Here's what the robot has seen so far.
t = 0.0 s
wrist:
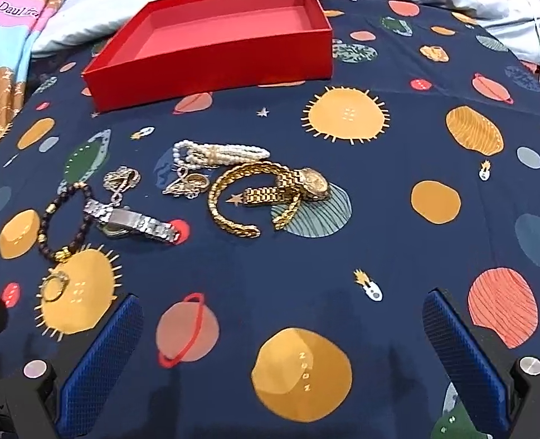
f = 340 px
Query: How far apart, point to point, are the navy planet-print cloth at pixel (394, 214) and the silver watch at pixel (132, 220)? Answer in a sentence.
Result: distance from the navy planet-print cloth at pixel (394, 214) to the silver watch at pixel (132, 220) is roughly 16.2 centimetres
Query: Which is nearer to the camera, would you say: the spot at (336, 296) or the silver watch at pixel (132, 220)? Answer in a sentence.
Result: Between the spot at (336, 296) and the silver watch at pixel (132, 220), the one more in the foreground is the spot at (336, 296).
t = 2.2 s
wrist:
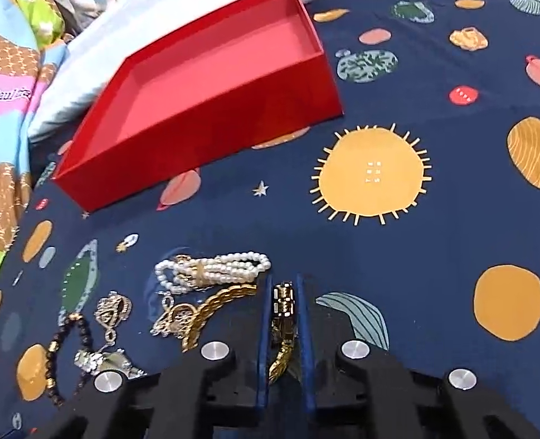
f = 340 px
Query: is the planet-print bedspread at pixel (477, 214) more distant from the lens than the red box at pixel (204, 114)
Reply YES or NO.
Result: NO.
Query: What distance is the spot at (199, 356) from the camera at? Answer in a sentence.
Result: The spot at (199, 356) lies at roughly 7.6 centimetres from the camera.
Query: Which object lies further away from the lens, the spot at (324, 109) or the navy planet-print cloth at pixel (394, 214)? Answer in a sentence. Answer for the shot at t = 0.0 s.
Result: Of the spot at (324, 109) and the navy planet-print cloth at pixel (394, 214), the one sitting further away is the spot at (324, 109).
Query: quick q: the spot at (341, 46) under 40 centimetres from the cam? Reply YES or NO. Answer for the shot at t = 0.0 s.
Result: YES.
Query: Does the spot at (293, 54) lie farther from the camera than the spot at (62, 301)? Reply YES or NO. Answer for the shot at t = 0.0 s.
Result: YES.
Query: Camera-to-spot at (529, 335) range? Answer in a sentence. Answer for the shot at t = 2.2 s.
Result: Seen from the camera, the spot at (529, 335) lies at a depth of 10.7 centimetres.
